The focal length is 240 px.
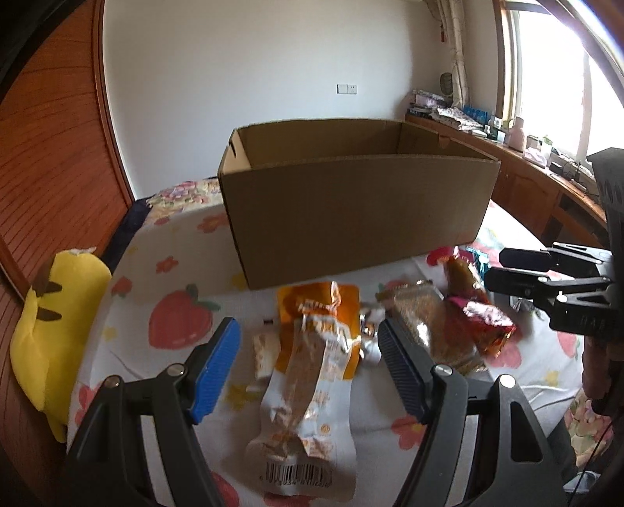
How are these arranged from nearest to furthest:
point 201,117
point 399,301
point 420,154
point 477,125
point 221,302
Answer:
1. point 399,301
2. point 221,302
3. point 420,154
4. point 477,125
5. point 201,117

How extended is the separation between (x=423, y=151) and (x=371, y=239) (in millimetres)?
230

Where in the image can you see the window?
[546, 78]

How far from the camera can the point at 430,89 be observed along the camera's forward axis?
162.5 cm

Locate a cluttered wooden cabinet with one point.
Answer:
(523, 175)

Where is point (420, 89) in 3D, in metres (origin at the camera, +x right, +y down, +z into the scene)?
(1.013, -1.548, 1.626)

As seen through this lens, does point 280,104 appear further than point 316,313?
Yes

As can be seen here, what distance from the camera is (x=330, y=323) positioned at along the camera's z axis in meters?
0.16

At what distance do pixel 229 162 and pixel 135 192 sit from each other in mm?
2159

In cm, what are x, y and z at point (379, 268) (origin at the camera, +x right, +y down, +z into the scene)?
(7.4, 1.2, 25.2)

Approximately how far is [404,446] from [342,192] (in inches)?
7.65

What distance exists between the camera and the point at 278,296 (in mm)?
192

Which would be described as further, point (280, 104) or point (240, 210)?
point (280, 104)

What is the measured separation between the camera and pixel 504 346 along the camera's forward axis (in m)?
0.16

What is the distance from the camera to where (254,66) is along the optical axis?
51.95 inches

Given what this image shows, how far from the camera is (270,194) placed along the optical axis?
0.555 ft

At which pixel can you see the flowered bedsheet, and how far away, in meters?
(163, 273), 0.256 meters

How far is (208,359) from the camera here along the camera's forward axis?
79 millimetres

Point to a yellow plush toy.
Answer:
(51, 332)

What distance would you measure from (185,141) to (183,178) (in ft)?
1.08

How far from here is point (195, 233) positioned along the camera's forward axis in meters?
0.32
